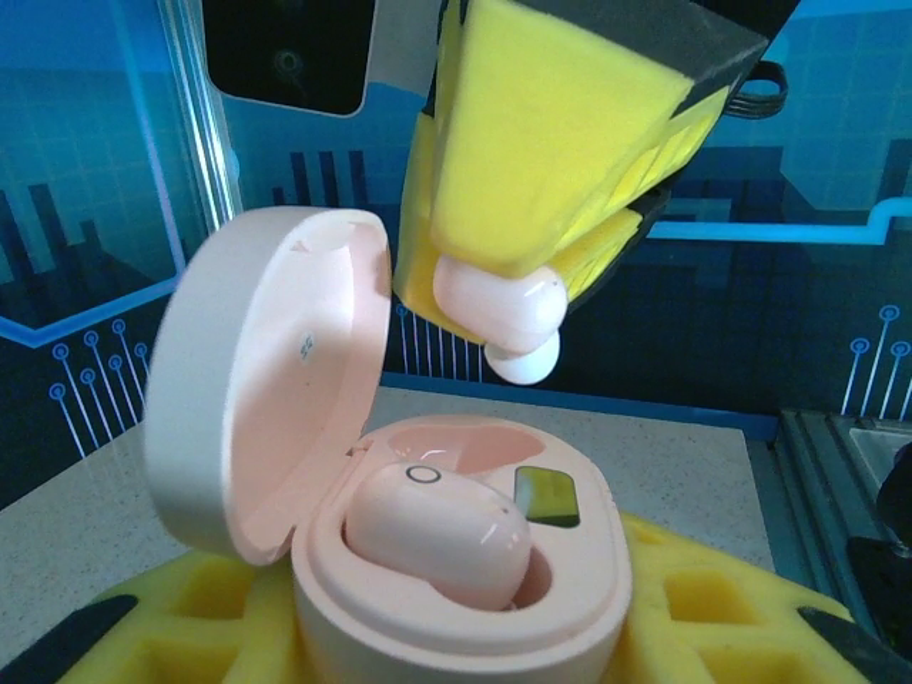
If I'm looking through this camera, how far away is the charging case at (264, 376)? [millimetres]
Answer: 67 mm
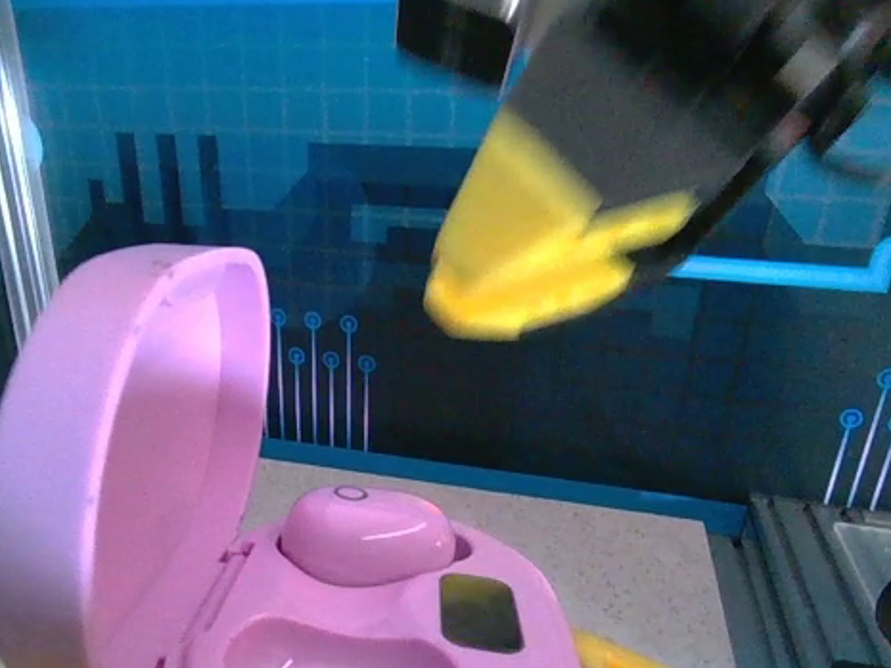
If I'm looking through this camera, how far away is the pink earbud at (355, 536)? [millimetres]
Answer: 90 mm
